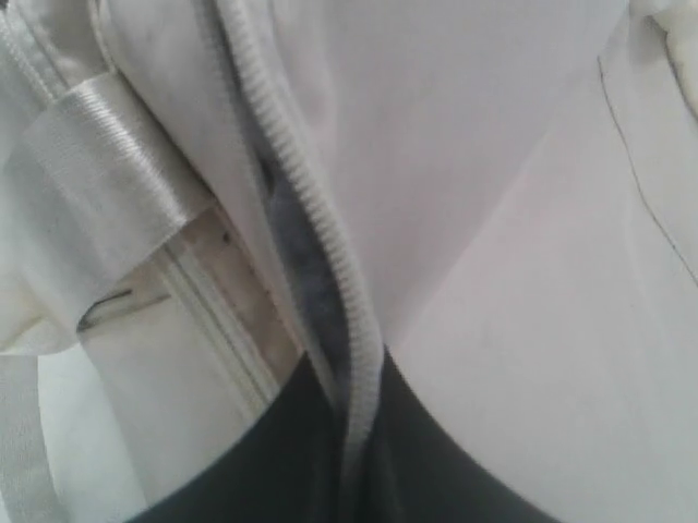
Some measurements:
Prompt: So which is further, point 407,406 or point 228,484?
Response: point 407,406

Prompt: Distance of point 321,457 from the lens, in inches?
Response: 2.9

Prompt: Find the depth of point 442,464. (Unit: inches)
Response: 2.9

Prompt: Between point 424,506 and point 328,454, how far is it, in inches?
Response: 0.6

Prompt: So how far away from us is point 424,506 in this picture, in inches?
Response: 2.4

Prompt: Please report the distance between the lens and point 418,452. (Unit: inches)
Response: 3.0

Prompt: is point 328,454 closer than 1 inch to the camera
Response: no

